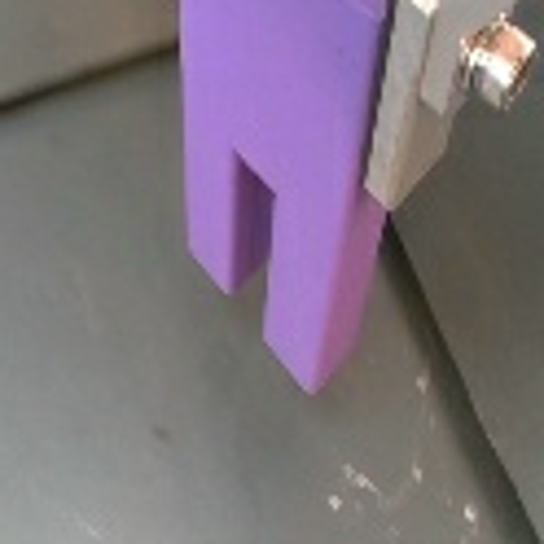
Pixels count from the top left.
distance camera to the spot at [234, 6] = 139 millimetres.
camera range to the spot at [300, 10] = 125 millimetres.
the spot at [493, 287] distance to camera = 217 millimetres.
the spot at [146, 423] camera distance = 220 millimetres.
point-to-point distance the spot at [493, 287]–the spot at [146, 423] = 113 millimetres.
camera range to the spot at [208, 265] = 207 millimetres.
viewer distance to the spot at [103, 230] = 248 millimetres.
